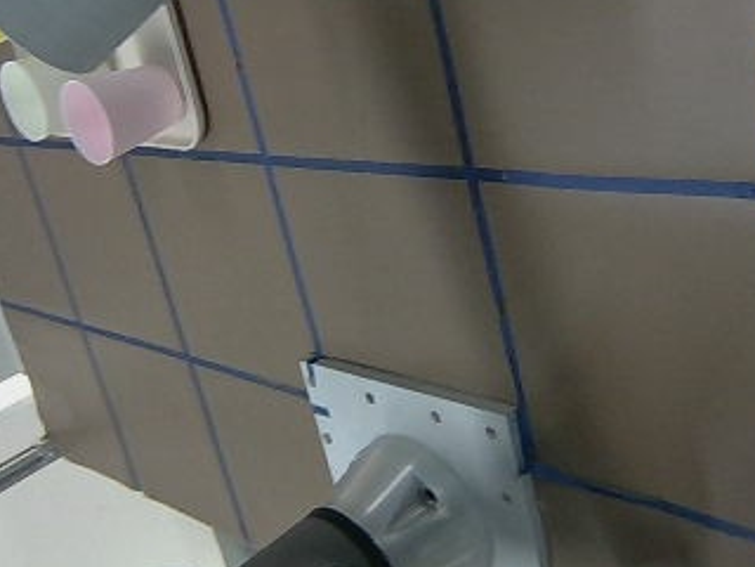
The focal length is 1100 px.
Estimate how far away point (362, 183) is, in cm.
85.8
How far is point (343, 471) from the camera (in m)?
1.02
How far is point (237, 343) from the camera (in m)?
1.10
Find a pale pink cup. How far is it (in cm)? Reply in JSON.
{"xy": [119, 109], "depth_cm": 92.4}
